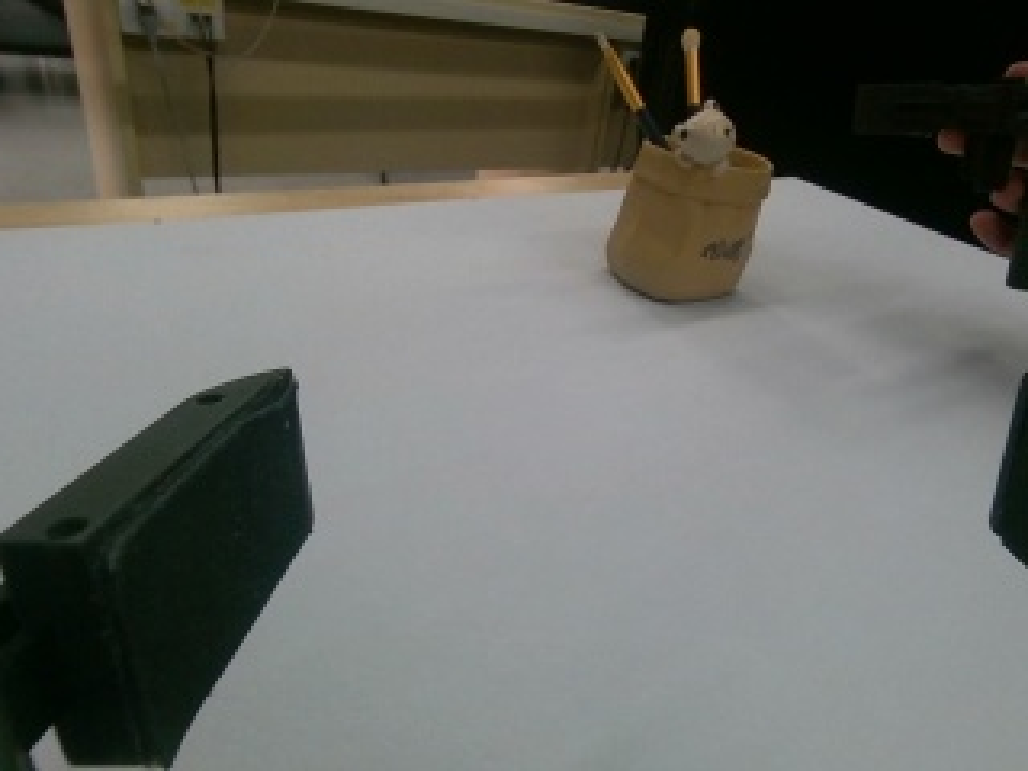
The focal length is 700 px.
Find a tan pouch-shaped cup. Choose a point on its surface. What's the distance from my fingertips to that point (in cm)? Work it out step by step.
Where the fingertips would meet: pixel (640, 398), depth ≈ 11.2 cm
Tan pouch-shaped cup: pixel (679, 242), depth ≈ 37.5 cm
Forward = object depth − fingertip depth = 37.5 − 11.2 = 26.3 cm
Right of the fingertips ≈ 4.4 cm
Down from the fingertips ≈ -7.9 cm
Straight-line distance = √(forward² + right² + down²) = √(26.3² + 4.4² + (-7.9)²) = 27.8 cm
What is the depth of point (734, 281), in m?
0.409
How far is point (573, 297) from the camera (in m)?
0.380
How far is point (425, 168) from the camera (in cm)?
174.6
